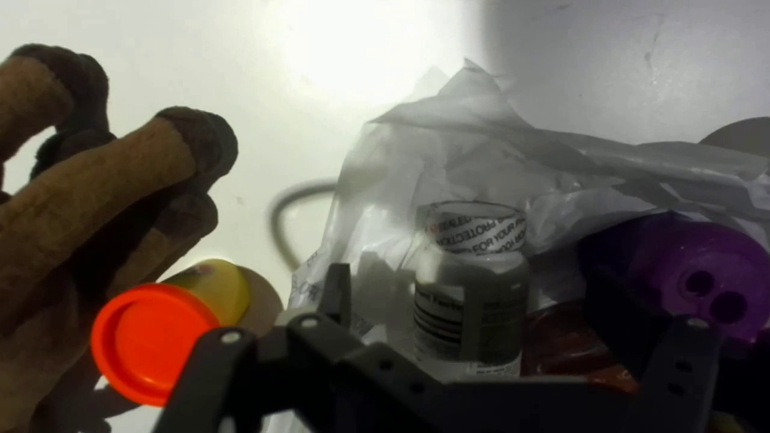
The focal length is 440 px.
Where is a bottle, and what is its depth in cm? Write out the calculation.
Pixel: (471, 271)
Opposite edges: (415, 289), (528, 293)
Apparent span = sqrt((528 - 415)^2 + (293 - 289)^2) = 113 px
Real span ≈ 4.4 cm
Depth = focal length * real span / apparent span = 440 * 4.4 / 113 = 17.1 cm
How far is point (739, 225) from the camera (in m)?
0.17
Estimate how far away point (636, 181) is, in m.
0.17
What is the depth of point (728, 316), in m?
0.15
